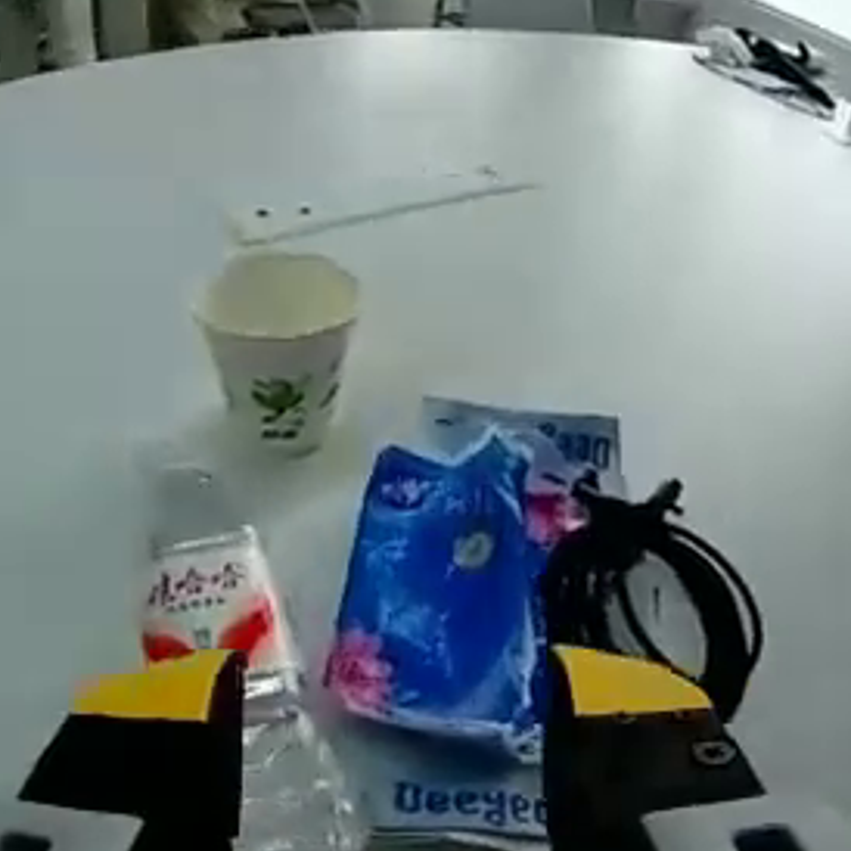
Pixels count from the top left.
How much is the width of the blue packet at <439, 622>? Write numbers in words.
seven centimetres
Width of the paper cup at <281, 312> please. Write numbers in words.
six centimetres
which one closer to camera, the paper cup at <281, 312> or the blue packet at <439, 622>?
the blue packet
Quick question, how long is the paper cup at <281, 312>? Write numbers in words.
nine centimetres
